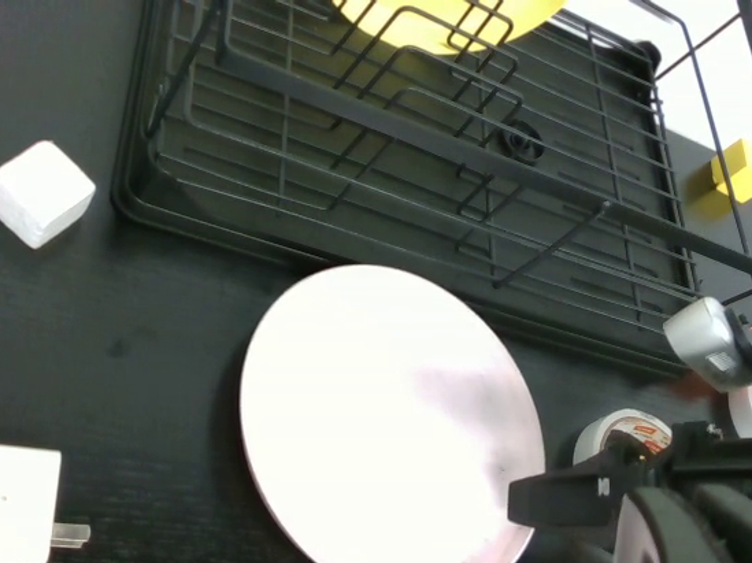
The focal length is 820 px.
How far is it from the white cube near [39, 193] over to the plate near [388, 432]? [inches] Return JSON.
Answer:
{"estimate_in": 8.8}
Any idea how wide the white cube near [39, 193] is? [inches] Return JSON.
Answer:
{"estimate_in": 1.8}
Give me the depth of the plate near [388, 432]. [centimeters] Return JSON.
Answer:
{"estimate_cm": 47.4}
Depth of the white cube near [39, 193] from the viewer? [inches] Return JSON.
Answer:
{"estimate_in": 16.1}
